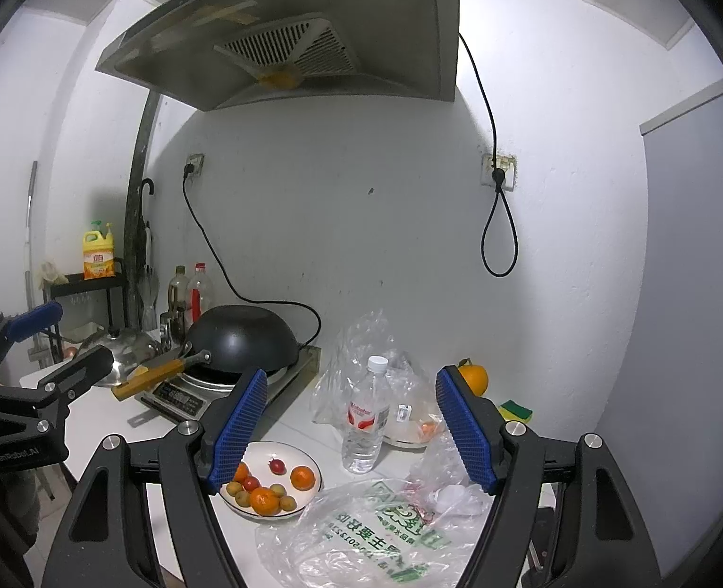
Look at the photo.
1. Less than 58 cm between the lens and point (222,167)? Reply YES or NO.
NO
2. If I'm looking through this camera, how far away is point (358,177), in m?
0.742 m
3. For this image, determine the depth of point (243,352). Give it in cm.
59.5 cm
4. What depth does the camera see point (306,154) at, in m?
0.766 m
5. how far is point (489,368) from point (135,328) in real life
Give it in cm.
132.2 cm
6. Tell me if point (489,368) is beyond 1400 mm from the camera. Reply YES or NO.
NO
